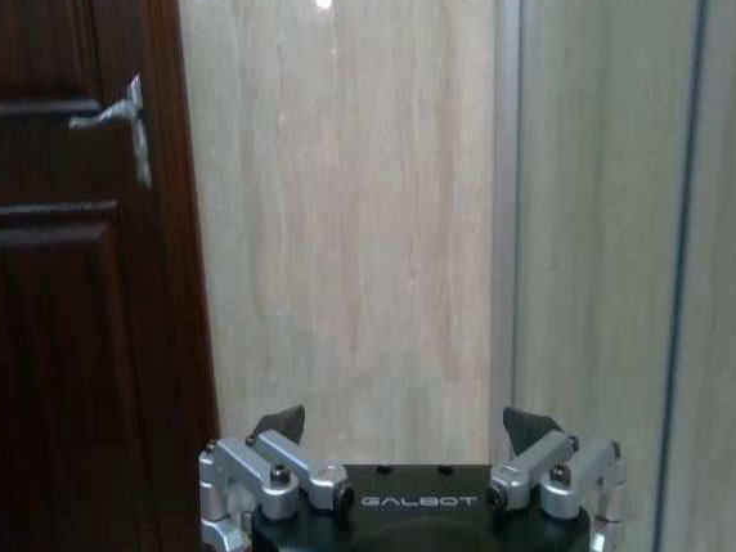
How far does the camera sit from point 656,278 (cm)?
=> About 36.1 centimeters
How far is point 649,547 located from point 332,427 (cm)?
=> About 50.3 centimeters
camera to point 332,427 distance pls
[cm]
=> About 75.5 centimeters
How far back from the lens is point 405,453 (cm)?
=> About 77.3 centimeters
